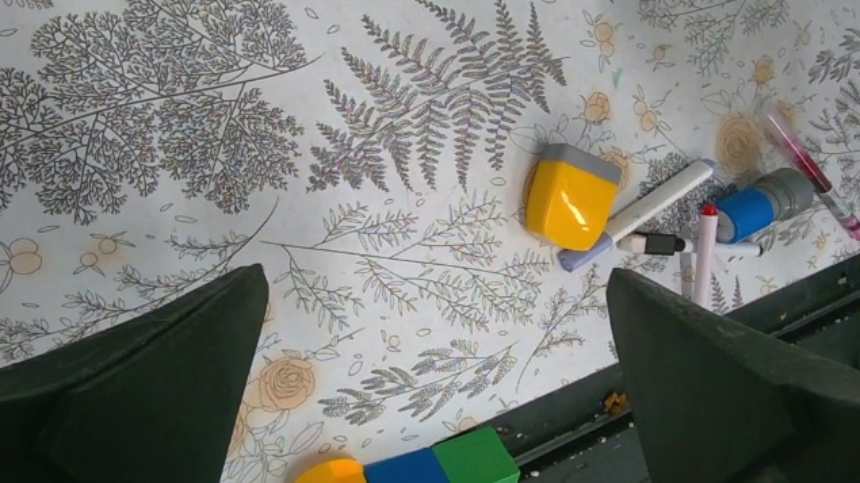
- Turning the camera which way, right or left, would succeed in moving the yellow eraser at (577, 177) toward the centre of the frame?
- Right.
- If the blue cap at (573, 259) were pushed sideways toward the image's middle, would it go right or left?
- Left.
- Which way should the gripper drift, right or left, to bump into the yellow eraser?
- Right.
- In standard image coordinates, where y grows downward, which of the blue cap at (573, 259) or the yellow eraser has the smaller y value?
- The yellow eraser.
